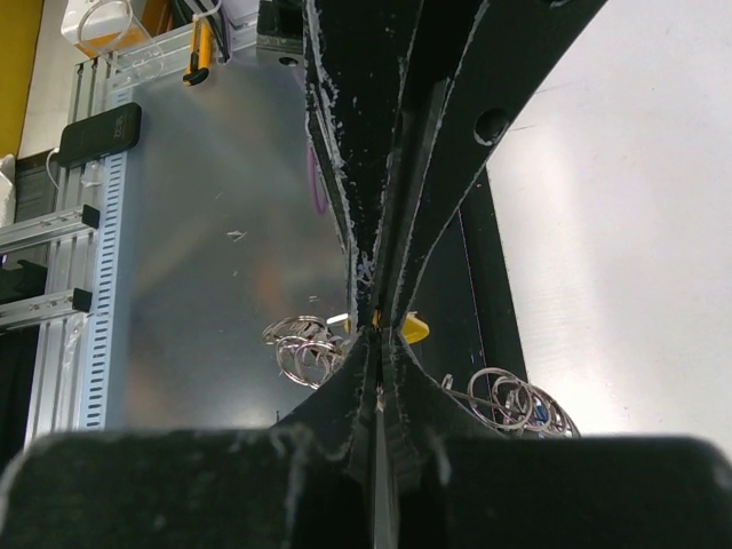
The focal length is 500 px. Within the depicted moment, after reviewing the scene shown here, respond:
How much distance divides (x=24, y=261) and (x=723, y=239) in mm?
869

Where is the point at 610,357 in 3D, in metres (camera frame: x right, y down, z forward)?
(0.226, 0.077, 0.445)

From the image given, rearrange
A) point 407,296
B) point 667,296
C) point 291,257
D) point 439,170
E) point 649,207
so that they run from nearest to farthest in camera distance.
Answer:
point 439,170 → point 407,296 → point 667,296 → point 649,207 → point 291,257

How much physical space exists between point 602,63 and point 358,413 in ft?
1.904

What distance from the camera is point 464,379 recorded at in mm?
481

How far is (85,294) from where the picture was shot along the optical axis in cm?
66.9

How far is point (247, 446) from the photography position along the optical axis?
3.3 cm

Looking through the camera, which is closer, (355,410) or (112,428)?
(355,410)

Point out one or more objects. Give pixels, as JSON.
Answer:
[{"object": "yellow key", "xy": [414, 329]}]

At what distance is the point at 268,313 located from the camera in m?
0.578

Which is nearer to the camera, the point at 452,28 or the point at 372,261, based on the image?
the point at 452,28

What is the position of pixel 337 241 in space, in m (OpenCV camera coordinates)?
(-0.032, -0.038, 0.576)

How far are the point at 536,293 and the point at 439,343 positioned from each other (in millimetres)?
109

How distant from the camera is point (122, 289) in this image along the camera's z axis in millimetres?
664

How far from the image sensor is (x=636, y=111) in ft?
1.657

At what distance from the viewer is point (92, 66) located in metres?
0.830

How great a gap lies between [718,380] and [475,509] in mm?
491

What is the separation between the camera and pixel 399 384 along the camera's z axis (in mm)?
97
